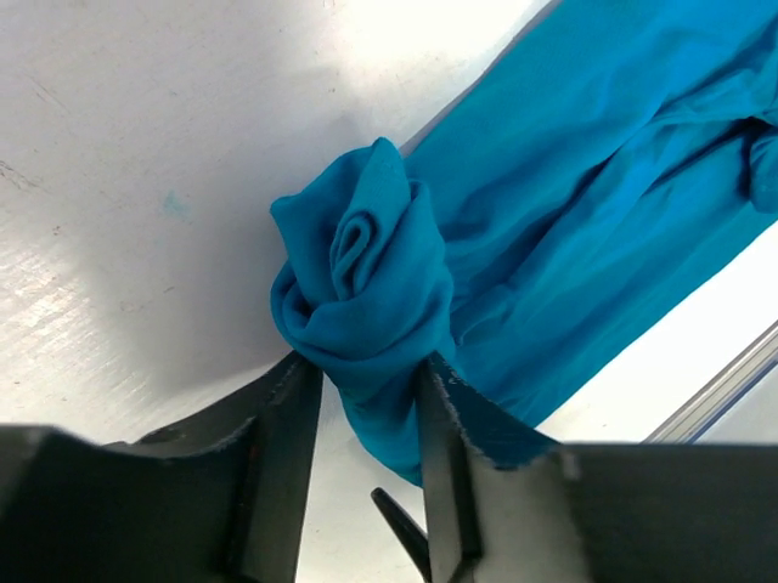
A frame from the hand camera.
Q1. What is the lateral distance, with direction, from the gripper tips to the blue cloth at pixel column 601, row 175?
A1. 8.0 cm to the right

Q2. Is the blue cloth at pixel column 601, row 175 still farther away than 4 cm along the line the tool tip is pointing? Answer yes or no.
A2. Yes

